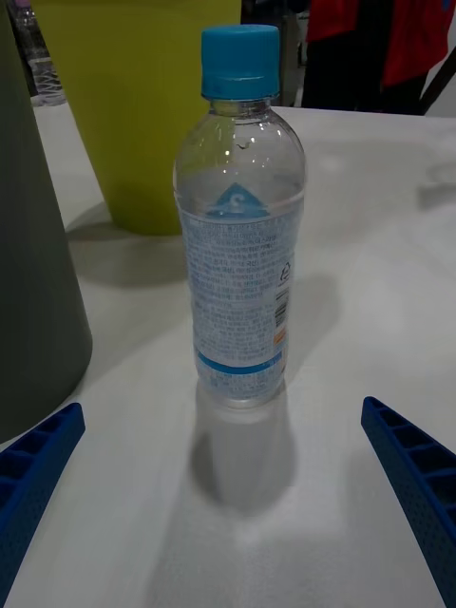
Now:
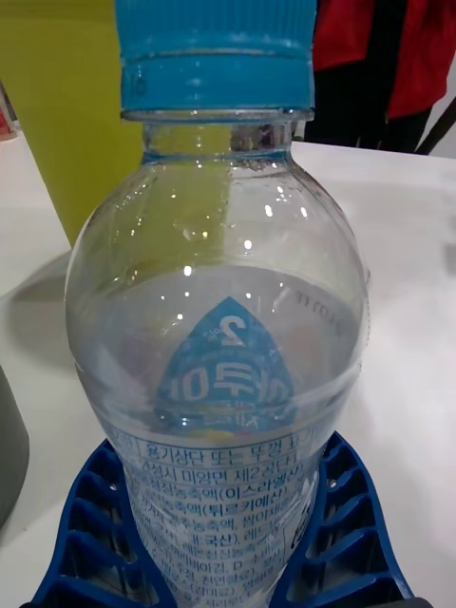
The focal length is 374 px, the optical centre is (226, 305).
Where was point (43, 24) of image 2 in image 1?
[94, 8]
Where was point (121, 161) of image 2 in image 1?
[150, 116]
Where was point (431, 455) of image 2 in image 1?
[392, 329]
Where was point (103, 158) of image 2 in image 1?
[136, 114]
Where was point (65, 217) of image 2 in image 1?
[102, 167]
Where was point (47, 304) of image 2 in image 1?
[87, 243]
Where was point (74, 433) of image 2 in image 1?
[124, 324]
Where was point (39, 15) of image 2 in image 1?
[91, 1]
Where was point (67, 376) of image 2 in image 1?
[113, 290]
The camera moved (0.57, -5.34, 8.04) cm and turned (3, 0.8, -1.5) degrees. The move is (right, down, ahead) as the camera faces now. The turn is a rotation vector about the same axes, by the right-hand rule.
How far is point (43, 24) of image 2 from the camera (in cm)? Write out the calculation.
Match in image 1: (94, 8)
Lens distortion: too large to triangulate
Depth by eye: about 21.0 cm
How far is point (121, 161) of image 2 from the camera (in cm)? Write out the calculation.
Match in image 1: (150, 116)
Lens distortion: small
Without the rotation = (150, 116) rotated by (-3, -0.8, 1.5) degrees = (151, 138)
Shift in x = 151 - 121 = 30 px
Pixels from centre = 151 - 226 = -75 px
Depth = (focal length * move right - pixels from centre * move ahead) / shift = (374 * 0.57 - (-75) * 8.04) / 30 = (213.18 - (-603)) / 30 = 816.18 / 30 = 27.2 cm
